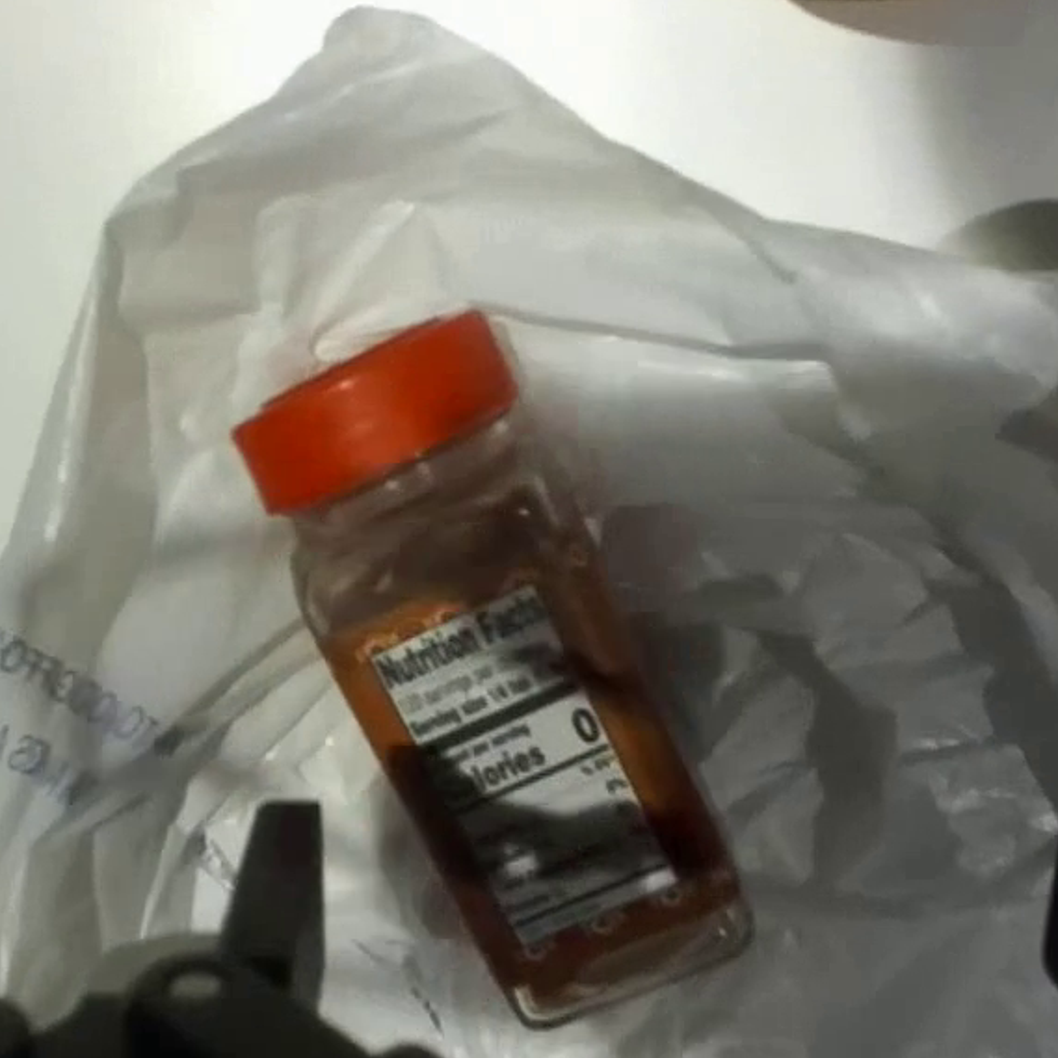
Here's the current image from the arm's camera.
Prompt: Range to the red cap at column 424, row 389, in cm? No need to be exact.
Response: 19 cm

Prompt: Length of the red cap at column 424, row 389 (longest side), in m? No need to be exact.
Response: 0.04 m

